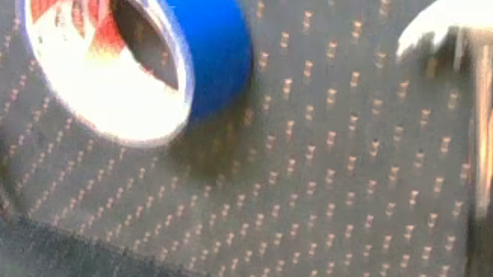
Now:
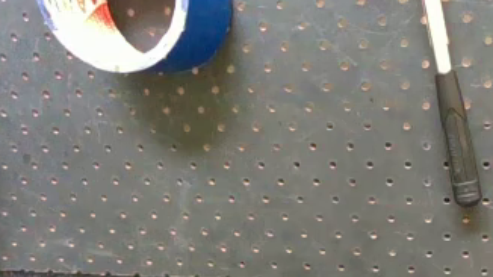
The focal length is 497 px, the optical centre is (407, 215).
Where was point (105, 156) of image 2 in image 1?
[119, 157]
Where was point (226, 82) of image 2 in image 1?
[243, 127]
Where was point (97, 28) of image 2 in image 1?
[99, 56]
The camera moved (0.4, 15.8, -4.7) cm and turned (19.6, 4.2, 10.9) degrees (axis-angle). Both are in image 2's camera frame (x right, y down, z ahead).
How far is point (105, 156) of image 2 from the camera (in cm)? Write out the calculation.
Match in image 1: (119, 157)
Lens distortion: small
With the camera's turn undone = (119, 157) rotated by (-19.6, -4.2, -10.9) degrees = (66, 395)
Parallax in y = 395 − 156 = 239 px
Pixels from centre = 395 − 215 = 180 px
Depth = (focal length × move down − pixels from centre × move ahead) / parallax = (497 × 15.8 − 180 × (-4.7)) / 239 = (7852.6 − (-846)) / 239 = 8698.6 / 239 = 36.4 cm
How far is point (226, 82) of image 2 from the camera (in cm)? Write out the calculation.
Match in image 1: (243, 127)
Lens distortion: small
With the camera's turn undone = (243, 127) rotated by (-19.6, -4.2, -10.9) degrees = (202, 335)
Parallax in y = 335 − 82 = 253 px
Pixels from centre = 335 − 215 = 120 px
Depth = (focal length × move down − pixels from centre × move ahead) / parallax = (497 × 15.8 − 120 × (-4.7)) / 253 = (7852.6 − (-564)) / 253 = 8416.6 / 253 = 33.3 cm
